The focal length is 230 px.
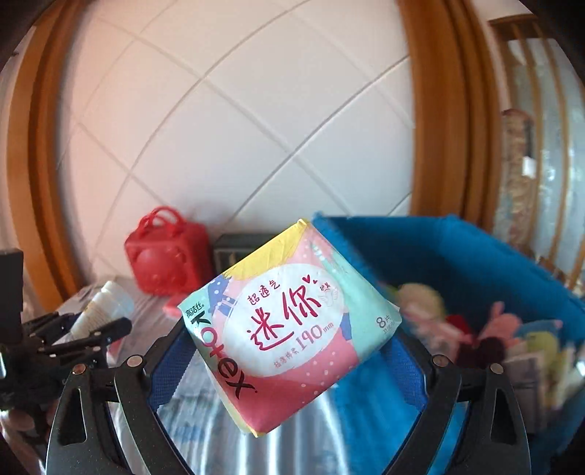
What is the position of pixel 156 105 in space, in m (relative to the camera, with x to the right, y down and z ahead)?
(-0.439, -0.481, 0.546)

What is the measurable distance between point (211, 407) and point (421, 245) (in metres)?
0.615

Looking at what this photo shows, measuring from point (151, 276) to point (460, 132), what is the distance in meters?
1.125

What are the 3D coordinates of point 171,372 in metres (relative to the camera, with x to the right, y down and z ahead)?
(-0.048, 0.051, 0.074)

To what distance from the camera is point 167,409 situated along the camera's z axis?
0.321 m

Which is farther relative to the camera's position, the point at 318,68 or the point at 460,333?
the point at 318,68

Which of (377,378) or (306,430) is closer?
(377,378)

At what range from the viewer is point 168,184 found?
2.180 ft

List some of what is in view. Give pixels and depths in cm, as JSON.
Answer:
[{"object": "pink Kotex pad pack", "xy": [289, 329], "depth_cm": 8.5}]

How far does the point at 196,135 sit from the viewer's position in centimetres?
61.5

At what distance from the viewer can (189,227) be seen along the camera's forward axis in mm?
616

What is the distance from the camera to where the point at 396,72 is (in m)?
0.559

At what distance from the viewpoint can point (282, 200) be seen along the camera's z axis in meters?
0.731

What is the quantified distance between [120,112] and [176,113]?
0.805ft

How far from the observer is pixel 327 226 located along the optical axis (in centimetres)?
38.3

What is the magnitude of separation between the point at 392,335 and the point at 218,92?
765 millimetres

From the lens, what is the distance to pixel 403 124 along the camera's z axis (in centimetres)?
64.9

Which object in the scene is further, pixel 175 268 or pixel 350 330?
pixel 175 268
